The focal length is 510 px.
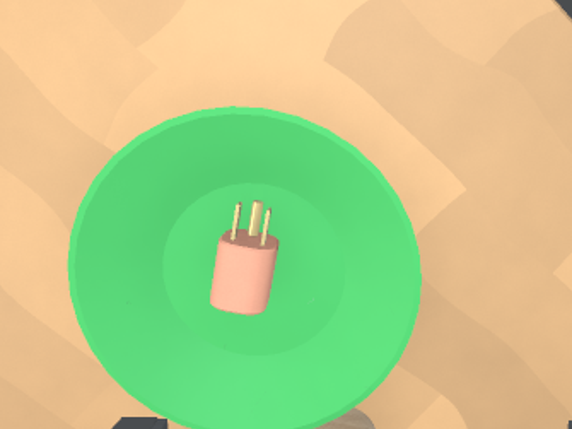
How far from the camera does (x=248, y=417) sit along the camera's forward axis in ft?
0.81

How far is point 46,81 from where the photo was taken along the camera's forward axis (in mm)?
245

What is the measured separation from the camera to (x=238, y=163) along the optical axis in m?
0.23

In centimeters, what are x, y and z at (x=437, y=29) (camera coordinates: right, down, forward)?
(6.8, -8.0, 22.1)

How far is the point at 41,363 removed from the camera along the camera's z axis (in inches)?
10.80

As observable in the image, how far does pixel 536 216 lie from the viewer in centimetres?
23.2

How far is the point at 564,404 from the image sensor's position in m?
0.25

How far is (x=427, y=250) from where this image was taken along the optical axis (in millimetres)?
241

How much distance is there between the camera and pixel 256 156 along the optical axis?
0.23 meters

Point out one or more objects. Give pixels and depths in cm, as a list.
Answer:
- plate [316, 291]: 24.7 cm
- plug [245, 265]: 21.7 cm
